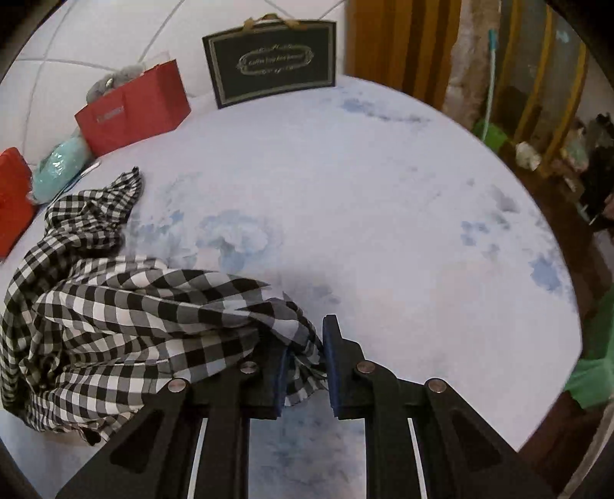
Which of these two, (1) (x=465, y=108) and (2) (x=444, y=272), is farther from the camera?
(1) (x=465, y=108)

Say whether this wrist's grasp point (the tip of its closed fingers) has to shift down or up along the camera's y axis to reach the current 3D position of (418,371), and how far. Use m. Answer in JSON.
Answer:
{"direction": "down", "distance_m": 0.046}

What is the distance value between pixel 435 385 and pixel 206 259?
19.9 cm

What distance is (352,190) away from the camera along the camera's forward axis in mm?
244

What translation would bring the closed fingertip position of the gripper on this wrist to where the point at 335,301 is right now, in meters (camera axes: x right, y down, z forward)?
(0.021, -0.004, 0.050)

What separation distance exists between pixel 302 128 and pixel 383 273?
258 millimetres

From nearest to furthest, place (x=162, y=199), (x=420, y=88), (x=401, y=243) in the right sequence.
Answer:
(x=401, y=243)
(x=162, y=199)
(x=420, y=88)

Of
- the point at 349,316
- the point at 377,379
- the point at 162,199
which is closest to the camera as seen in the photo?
the point at 377,379

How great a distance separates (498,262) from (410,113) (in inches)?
13.37

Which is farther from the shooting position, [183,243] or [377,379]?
[183,243]

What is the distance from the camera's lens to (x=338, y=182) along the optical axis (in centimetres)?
25.2

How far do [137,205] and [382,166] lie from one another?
0.323m

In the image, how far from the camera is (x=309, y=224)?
0.221 metres

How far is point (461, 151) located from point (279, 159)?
29.2 centimetres

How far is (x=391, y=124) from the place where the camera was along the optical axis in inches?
13.19

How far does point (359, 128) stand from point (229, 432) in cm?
38.5

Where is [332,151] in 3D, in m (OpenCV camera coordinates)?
(0.034, -0.141, 0.287)

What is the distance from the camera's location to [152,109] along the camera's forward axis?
31.6cm

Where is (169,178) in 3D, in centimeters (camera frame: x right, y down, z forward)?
(-19.1, -11.2, 27.8)

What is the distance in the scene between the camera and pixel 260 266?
7.80 inches

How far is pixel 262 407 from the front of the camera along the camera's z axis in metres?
0.064

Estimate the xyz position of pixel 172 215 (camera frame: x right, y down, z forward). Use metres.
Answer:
(-0.152, -0.049, 0.236)

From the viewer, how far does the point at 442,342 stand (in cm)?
15.6

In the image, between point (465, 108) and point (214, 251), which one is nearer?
point (214, 251)

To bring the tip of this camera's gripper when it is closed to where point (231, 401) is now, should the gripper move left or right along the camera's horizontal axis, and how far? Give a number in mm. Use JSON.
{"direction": "left", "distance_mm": 24}

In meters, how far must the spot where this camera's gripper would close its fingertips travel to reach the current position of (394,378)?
0.065

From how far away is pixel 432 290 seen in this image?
0.592ft
